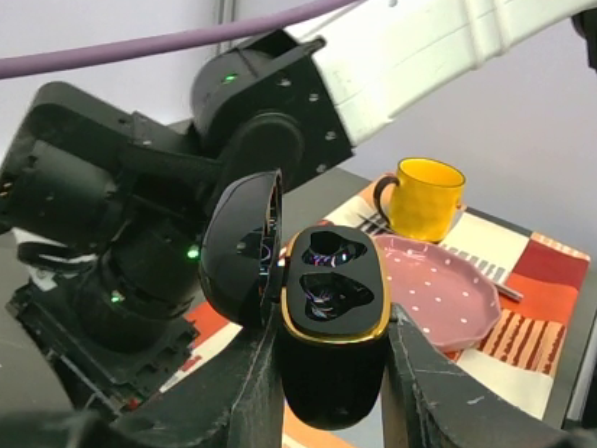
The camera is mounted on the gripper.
Is distance camera to the surface at (217,424) smaller than 5.5cm? Return a boolean. -> false
Depth estimate for the surface at (151,291), please. Report lengths in cm. Number only. -> 29.8
What is the distance between the camera and the surface at (284,125)? Report lengths in cm. Number only. -> 24.8
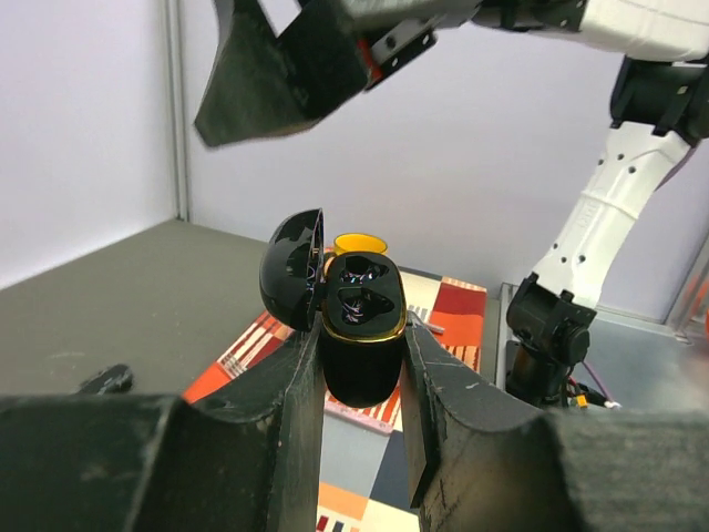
Is distance camera to the surface at (267,275) smaller than 4.4cm? Return a boolean. -> false
Depth estimate for the surface at (645,185), please. Report lengths in cm. Number only. -> 43.5
What is the distance between the camera and the surface at (47,384)? Report lengths in cm. Number only. -> 47.3
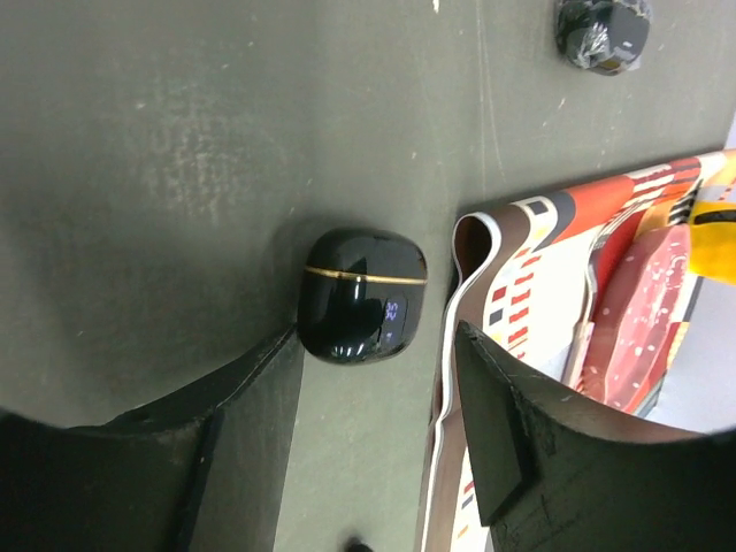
Is distance camera to the surface at (23,326) smaller than 4.6cm? Return a boolean. -> false
Depth estimate for the surface at (52,246), please. Report lengths in cm. Number only. -> 9.7
What is the distance between the camera and the surface at (473,432)? Report lengths in cm. Number only. -> 12.1
